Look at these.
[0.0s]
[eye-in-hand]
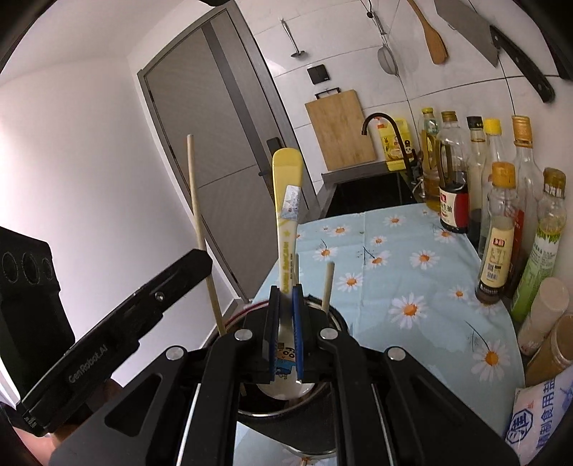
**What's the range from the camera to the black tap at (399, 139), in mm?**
744 millimeters

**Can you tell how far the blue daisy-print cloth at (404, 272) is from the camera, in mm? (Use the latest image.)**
356 millimeters

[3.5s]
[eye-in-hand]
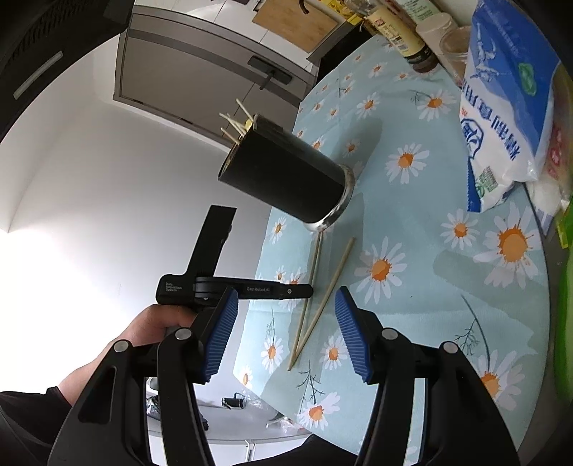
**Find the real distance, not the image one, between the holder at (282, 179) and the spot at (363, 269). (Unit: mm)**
143 millimeters

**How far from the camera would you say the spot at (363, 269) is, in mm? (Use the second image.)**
227 millimeters

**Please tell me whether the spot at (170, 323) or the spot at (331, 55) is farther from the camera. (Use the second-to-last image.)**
The spot at (170, 323)

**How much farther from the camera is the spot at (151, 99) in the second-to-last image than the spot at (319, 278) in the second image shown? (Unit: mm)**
871 millimeters

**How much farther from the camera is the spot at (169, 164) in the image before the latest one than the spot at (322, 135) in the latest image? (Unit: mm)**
942 millimeters

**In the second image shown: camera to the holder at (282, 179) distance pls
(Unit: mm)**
265 millimeters

